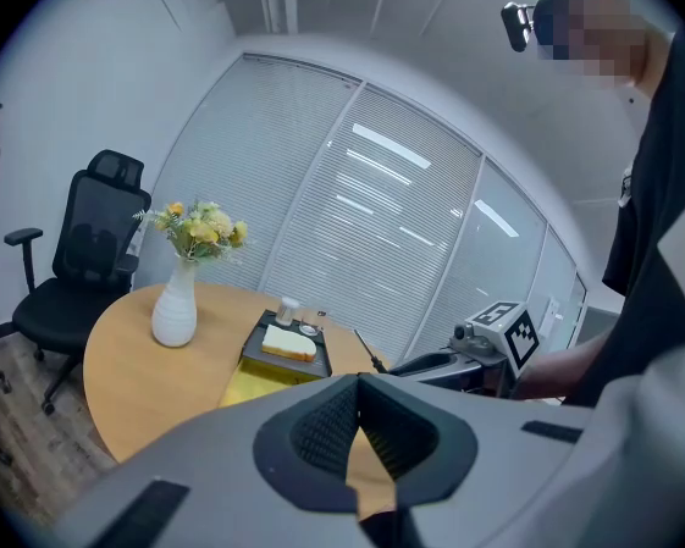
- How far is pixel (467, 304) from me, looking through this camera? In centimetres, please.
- 124.7 centimetres
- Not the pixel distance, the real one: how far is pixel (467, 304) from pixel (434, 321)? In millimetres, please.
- 318 millimetres
